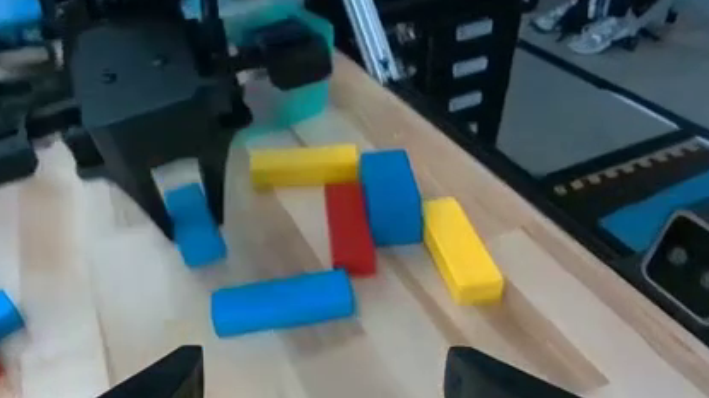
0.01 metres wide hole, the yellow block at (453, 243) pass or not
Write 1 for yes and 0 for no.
0
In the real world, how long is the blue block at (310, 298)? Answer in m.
0.075 metres
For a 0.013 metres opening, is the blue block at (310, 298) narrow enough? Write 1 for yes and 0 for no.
0
